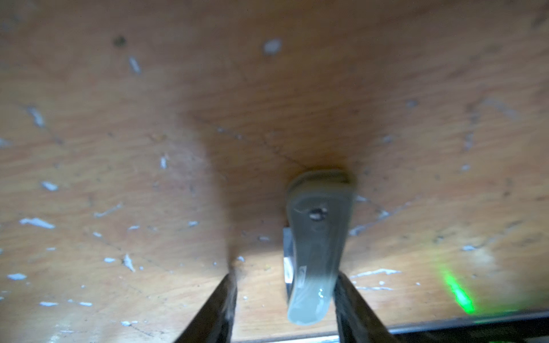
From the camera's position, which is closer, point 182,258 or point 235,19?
point 235,19

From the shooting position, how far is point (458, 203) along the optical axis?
68mm

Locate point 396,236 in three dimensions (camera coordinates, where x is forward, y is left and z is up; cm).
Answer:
(7.8, -4.7, -2.4)

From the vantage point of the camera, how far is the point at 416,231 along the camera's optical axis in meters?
0.08

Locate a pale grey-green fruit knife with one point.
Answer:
(318, 237)

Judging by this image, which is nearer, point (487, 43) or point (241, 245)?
point (487, 43)

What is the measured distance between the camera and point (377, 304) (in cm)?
12.2

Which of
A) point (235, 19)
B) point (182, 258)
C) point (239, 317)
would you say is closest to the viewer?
point (235, 19)

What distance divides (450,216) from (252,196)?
0.242 ft

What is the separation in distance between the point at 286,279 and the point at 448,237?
7.2 cm

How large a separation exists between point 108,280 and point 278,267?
0.270 ft

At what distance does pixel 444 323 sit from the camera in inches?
5.97

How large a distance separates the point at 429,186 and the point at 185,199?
0.259 ft

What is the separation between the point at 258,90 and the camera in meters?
0.04

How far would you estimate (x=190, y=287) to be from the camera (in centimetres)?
9.8

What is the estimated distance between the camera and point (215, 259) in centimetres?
8.2

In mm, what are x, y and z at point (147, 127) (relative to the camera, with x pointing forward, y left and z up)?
(47, 33, 10)

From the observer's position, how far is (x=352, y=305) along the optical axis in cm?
7.6

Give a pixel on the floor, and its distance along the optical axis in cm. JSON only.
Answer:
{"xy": [119, 208], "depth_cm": 6.4}
